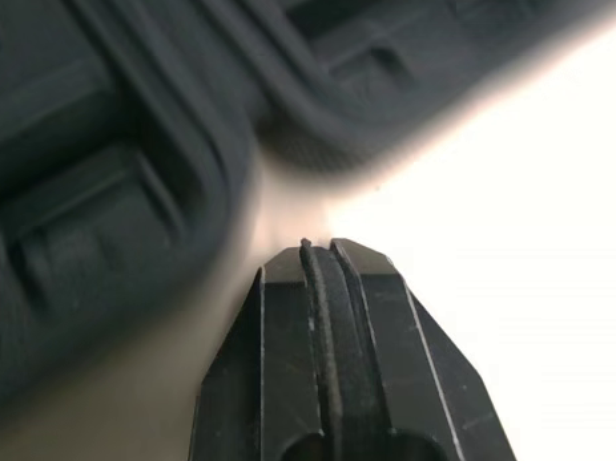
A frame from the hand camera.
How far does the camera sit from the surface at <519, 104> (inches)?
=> 4.5 inches
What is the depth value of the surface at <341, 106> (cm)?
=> 9.3 centimeters
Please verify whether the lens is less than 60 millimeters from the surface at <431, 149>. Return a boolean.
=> false
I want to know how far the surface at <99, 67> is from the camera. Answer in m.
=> 0.085 meters
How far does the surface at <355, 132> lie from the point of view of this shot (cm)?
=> 9.4 centimeters
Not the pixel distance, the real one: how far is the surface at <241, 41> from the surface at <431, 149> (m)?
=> 0.045 meters
